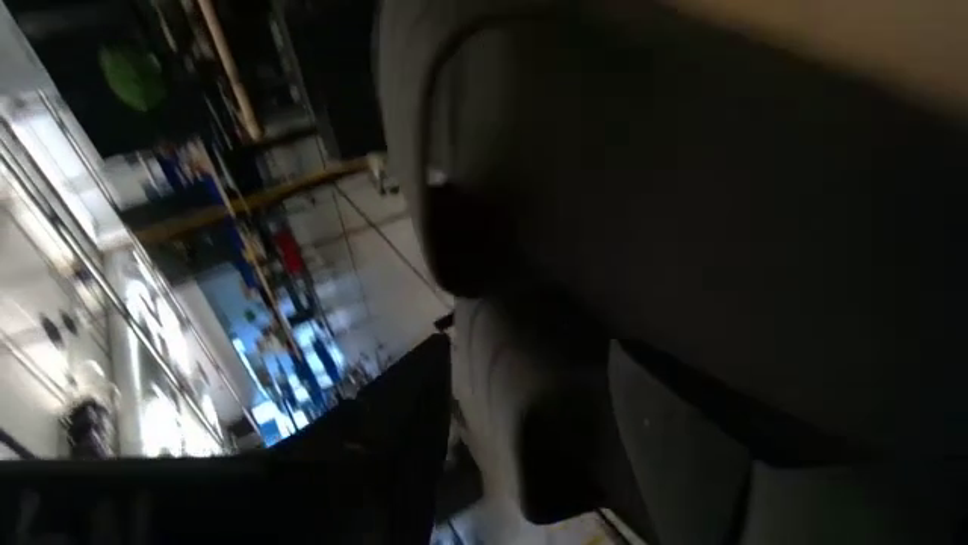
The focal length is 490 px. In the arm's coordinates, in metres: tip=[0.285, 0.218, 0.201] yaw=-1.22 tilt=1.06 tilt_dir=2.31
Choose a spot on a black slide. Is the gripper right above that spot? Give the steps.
Black slide: at (682, 197)
Going straight down, the gripper lands at: (643, 306)
Error right in the image ~ -0.001 m
Error up in the image ~ 0.029 m
Image right, in the arm's axes = (cos(yaw), sin(yaw)) = (cos(-1.22), sin(-1.22)) = (0.344, -0.939)
Image up, in the arm's axes = (-sin(yaw), cos(yaw)) = (0.939, 0.344)
Move = error right * image right + error up * image up = -0.001 * (0.344, -0.939) + 0.029 * (0.939, 0.344) = (0.027, 0.011) m
Goal = tip + move = (0.285, 0.218) + (0.027, 0.011) = (0.312, 0.229) m
Distance to move = sqrt(0.027**2 + 0.011**2) = 0.029 m
Lined up (within 0.02 m)? 0.029 >= 0.02, so no
